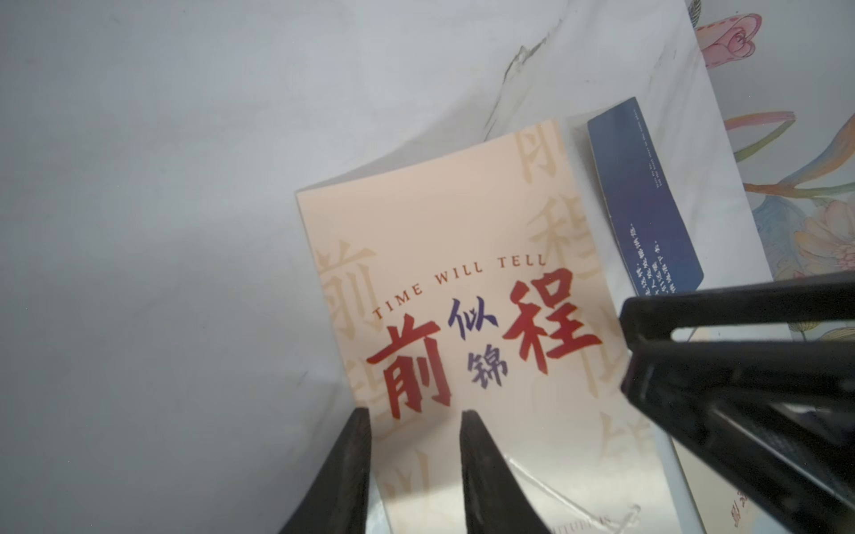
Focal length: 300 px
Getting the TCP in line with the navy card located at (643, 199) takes 6 inches to the right and 1 inch up.
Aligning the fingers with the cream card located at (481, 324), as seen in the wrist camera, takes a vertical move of 1 inch up.
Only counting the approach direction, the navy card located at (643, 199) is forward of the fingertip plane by 6 inches.
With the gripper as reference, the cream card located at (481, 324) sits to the right.
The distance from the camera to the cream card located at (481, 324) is 4 inches.
